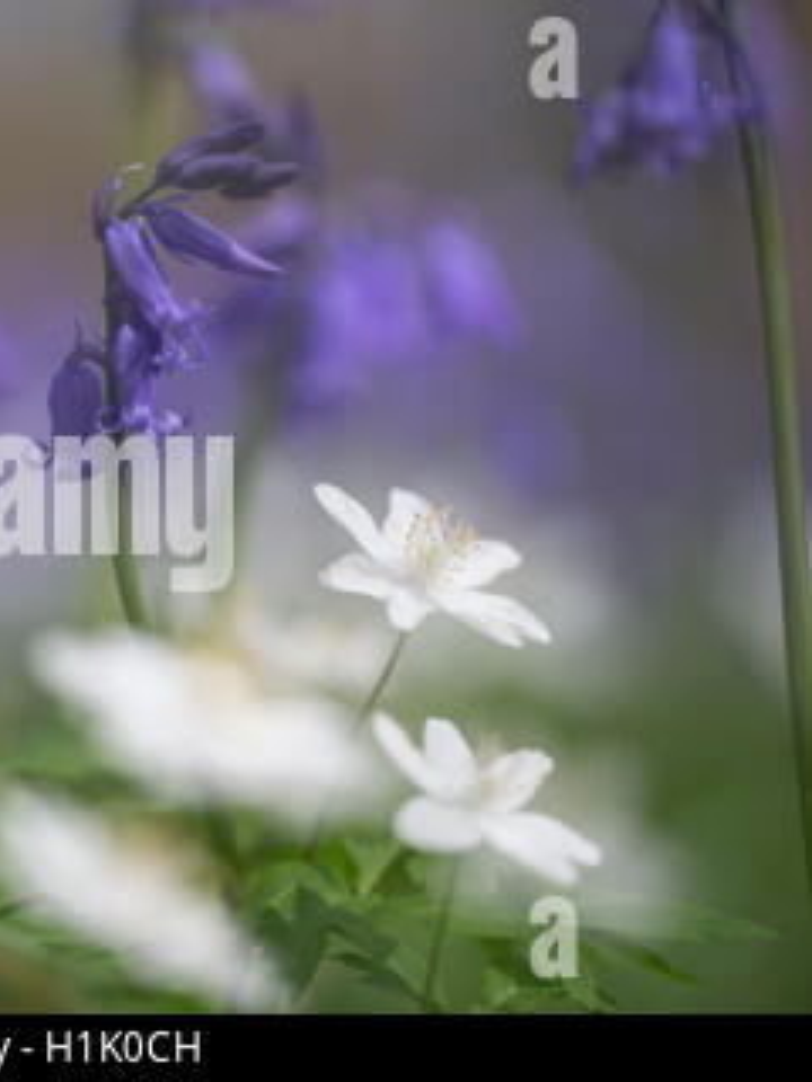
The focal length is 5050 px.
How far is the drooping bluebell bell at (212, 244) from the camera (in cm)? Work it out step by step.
Endpoints: (146, 204), (274, 277)
Actual span ≈ 2.1 cm
Span in the image = √((274 − 146)² + (277 − 204)²) = 147 px
Distance = focal length × actual span ÷ span in the image = 5050 × 2.1 ÷ 147 = 72.1 cm
